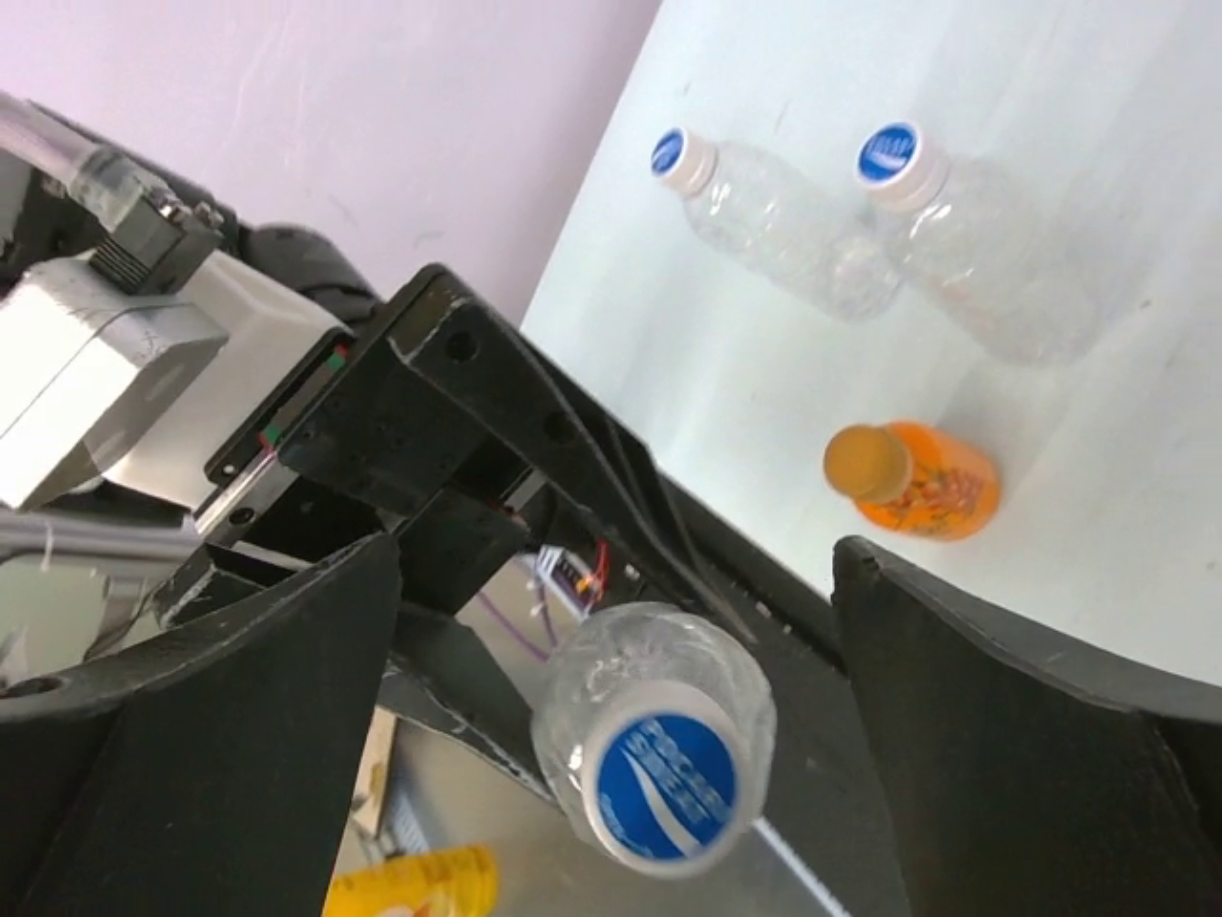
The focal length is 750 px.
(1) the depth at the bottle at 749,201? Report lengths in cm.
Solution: 42.2 centimeters
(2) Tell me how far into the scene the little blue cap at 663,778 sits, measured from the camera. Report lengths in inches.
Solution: 5.0 inches
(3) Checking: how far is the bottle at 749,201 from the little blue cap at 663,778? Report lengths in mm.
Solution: 363 millimeters
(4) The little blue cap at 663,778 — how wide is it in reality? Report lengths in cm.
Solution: 2.9 centimeters
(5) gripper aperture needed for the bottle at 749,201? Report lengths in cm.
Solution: 6.0 centimeters
